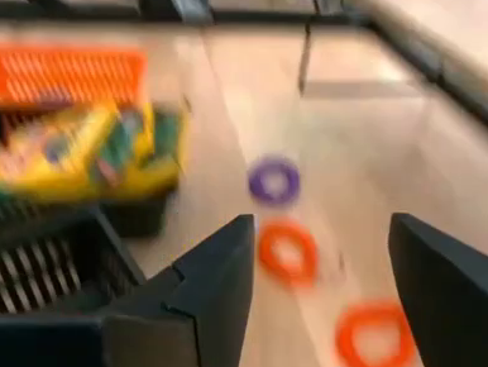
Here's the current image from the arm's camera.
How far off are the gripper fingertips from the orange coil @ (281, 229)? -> 21.3 cm
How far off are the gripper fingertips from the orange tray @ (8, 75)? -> 41.5 cm
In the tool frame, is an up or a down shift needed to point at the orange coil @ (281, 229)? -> down
